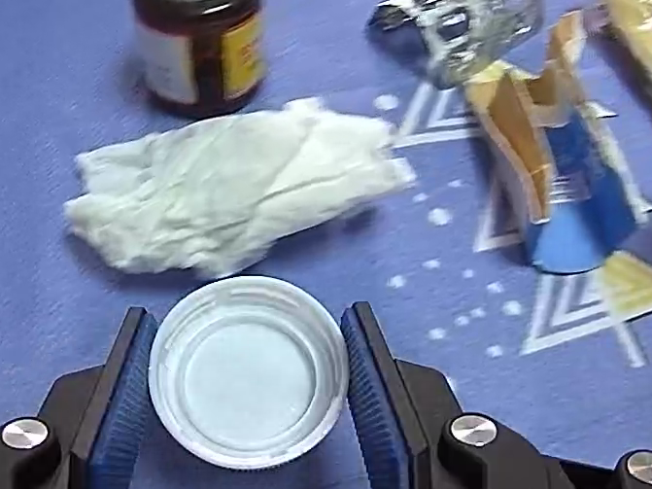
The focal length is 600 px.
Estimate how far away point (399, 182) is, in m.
0.158
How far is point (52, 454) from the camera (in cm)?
7.2
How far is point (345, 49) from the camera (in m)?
0.233
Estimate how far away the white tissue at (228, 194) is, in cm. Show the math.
True size ≈ 8.8 cm
Edge pixels: (75, 233), (391, 154)
Size in the image = sqrt((391 - 75)^2 + (233 - 154)^2) = 326 px
Depth = focal length * true size / size in the image = 600 * 8.8 / 326 = 16.2 cm
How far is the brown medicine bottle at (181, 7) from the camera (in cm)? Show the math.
True size ≈ 4.0 cm
Edge pixels: (134, 12), (260, 1)
Size in the image = sqrt((260 - 134)^2 + (12 - 1)^2) = 126 px
Depth = focal length * true size / size in the image = 600 * 4.0 / 126 = 19.0 cm
